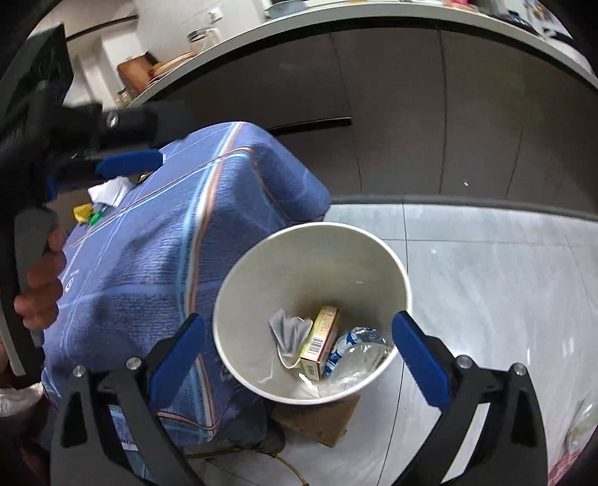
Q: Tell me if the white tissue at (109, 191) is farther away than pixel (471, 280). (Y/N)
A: N.
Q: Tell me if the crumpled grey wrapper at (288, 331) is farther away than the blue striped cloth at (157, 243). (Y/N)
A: Y.
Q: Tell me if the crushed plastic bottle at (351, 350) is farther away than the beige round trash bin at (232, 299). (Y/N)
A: Y.
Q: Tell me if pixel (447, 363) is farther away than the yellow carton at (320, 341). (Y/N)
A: N.
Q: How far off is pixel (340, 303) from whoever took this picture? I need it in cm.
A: 36.2 centimeters.
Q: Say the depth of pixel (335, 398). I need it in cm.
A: 14.8 centimeters.
